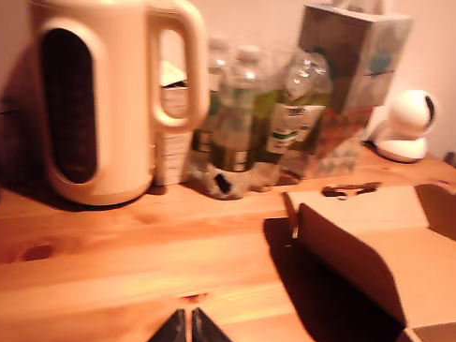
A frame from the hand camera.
**Question:** Which image direction, right or left, takes a centred tool toward the box seen at (375, 236)?
**Answer:** right

**Question:** If the box seen at (375, 236) were slid sideways to the nearer side edge of the photo, which edge would it reach, right or left?
**Answer:** right

